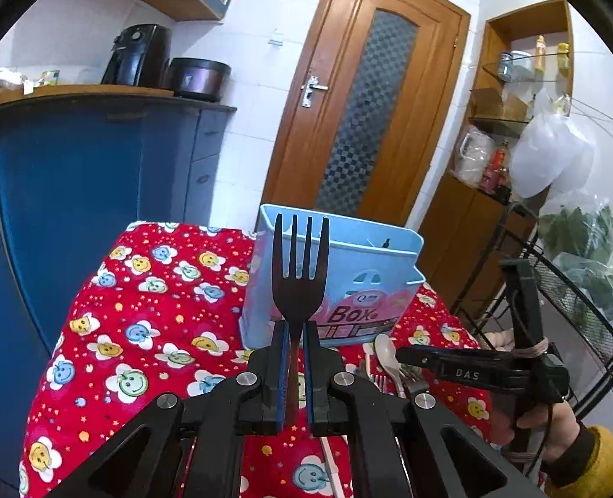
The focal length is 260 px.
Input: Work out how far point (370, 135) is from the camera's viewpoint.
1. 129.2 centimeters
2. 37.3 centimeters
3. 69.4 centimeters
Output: 1. 129.2 centimeters
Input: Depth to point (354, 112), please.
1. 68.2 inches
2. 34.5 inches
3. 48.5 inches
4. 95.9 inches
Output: 3. 48.5 inches
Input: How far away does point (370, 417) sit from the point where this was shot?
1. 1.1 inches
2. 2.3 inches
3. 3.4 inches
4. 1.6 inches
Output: 2. 2.3 inches
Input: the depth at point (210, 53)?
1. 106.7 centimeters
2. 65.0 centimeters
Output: 1. 106.7 centimeters
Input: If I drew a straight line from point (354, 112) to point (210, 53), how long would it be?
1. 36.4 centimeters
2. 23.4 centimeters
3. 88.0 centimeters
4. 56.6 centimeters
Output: 3. 88.0 centimeters
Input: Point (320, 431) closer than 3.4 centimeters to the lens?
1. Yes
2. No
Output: 2. No
